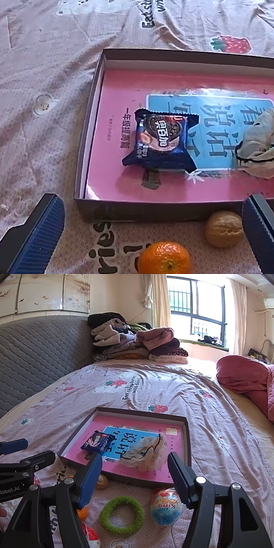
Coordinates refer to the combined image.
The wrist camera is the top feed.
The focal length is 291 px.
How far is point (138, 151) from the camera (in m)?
0.269
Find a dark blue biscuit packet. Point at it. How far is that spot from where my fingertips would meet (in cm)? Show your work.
Where the fingertips would meet: at (155, 197), depth ≈ 13.1 cm
Dark blue biscuit packet: at (160, 140), depth ≈ 27.7 cm
Forward = object depth - fingertip depth = 27.7 - 13.1 = 14.6 cm
Right of the fingertips ≈ 0.5 cm
Down from the fingertips ≈ -1.7 cm
Total distance = √(forward² + right² + down²) = √(14.6² + 0.5² + (-1.7)²) = 14.7 cm
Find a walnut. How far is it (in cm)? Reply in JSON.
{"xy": [223, 228], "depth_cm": 21.7}
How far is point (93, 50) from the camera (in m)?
0.406
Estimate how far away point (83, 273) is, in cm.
20.3
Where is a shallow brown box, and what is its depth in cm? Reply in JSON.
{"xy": [113, 208], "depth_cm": 22.6}
